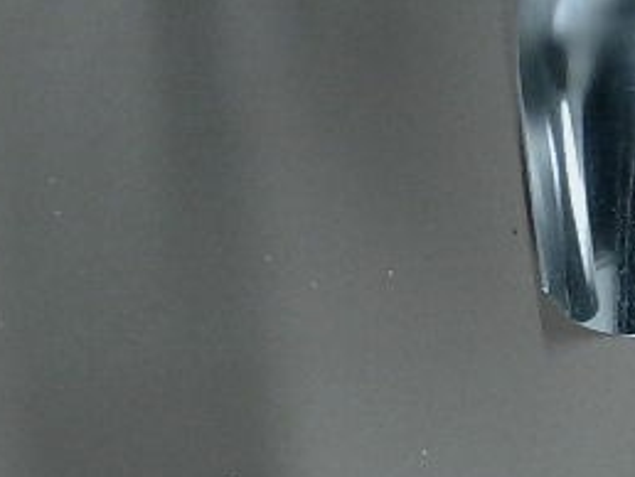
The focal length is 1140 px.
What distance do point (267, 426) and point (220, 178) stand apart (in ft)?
0.291

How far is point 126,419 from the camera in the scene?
15.74 inches

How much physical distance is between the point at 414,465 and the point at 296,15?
0.163m

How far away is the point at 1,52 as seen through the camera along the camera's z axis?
1.363 ft

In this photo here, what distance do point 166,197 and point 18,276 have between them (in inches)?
2.35

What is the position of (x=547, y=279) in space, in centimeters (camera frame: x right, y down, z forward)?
(7.7, 1.4, 37.8)

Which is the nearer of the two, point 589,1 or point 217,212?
point 589,1

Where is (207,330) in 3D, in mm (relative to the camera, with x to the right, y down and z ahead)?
(-38, 33, 400)

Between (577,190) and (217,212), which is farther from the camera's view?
(217,212)

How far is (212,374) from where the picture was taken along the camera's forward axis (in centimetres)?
39.8

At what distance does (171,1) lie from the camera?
41.1cm

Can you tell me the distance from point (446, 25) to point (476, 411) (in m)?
0.135

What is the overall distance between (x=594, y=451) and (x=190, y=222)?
0.161 metres

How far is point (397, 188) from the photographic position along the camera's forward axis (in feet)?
1.303

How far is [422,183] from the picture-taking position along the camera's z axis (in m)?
0.396

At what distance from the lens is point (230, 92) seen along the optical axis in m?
0.406

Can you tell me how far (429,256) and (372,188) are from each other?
0.102 ft

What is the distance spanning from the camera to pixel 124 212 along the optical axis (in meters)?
0.406

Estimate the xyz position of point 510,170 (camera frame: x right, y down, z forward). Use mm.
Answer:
(67, -23, 394)

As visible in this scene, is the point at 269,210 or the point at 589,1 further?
the point at 269,210

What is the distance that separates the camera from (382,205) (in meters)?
0.397
